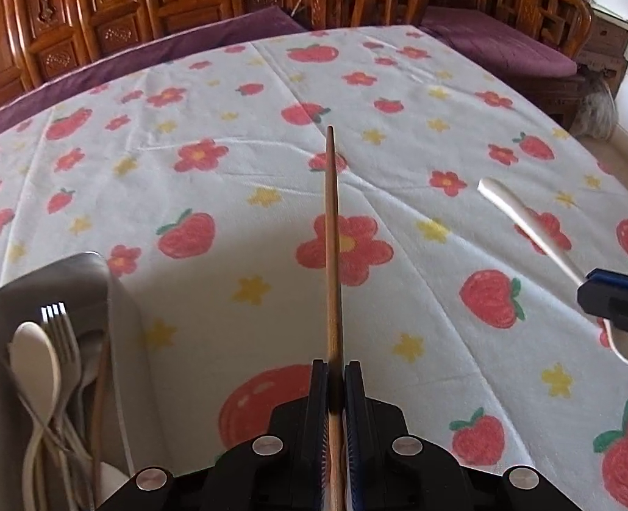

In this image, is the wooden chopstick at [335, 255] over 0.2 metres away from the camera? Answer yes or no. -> No
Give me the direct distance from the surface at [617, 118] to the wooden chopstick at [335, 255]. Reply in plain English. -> Approximately 1.911 metres.
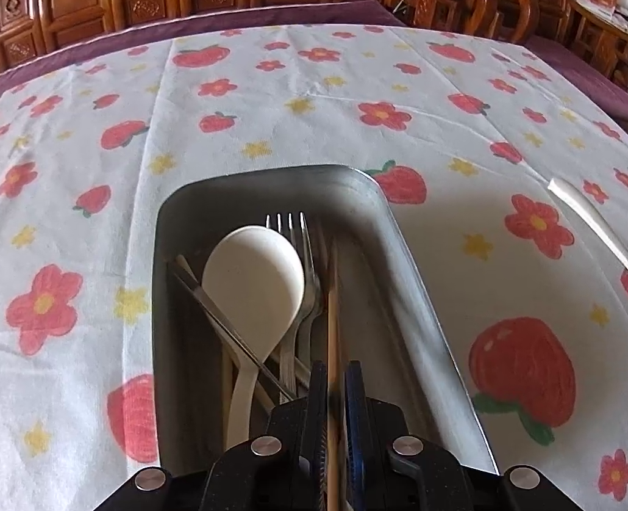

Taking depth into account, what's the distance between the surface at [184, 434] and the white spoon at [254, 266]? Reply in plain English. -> Somewhere around 0.089 metres.
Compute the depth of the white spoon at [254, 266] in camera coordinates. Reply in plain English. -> That's 0.188 metres.
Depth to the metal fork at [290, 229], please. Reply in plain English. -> The depth is 0.199 metres.
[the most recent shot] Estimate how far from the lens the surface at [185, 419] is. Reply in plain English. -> Roughly 0.156 metres from the viewpoint.
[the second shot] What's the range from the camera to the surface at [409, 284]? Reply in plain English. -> The depth is 0.176 metres.
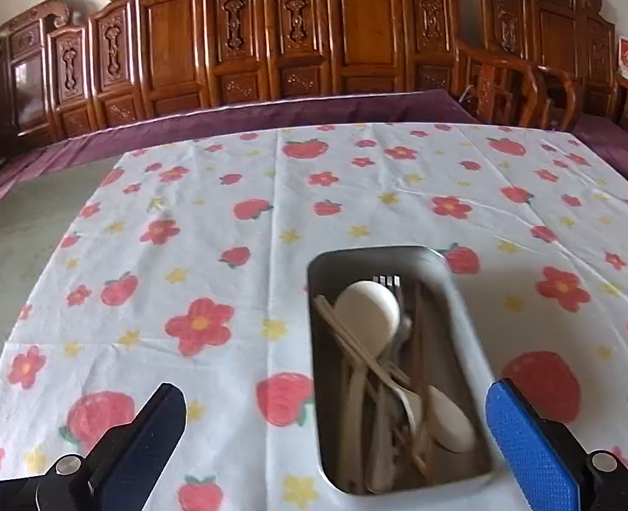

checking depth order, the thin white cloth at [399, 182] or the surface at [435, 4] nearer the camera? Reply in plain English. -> It looks like the thin white cloth at [399, 182] is nearer.
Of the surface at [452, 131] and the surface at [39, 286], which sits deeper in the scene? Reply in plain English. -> Looks like the surface at [452, 131].
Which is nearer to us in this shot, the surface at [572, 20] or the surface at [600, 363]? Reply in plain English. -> The surface at [600, 363] is in front.
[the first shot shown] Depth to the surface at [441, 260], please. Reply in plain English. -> Roughly 0.271 metres.
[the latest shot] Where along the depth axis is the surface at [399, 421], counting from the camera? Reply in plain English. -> 0.252 metres, roughly.
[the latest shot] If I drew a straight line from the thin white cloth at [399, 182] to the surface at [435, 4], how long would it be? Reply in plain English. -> Straight line: 1.052 metres.
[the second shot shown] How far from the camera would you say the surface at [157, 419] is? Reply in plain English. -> The depth is 0.122 metres.
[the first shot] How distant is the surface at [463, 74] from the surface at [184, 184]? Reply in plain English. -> Around 0.430 metres.
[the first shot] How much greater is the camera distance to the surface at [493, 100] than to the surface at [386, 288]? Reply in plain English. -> The surface at [493, 100] sits 0.181 metres further back.
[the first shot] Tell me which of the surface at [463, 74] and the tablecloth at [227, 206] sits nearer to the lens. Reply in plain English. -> That's the tablecloth at [227, 206].
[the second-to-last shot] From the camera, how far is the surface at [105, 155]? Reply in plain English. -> I'd estimate 0.308 metres.
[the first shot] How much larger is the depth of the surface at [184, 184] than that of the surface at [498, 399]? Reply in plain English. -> 0.130 metres more distance.
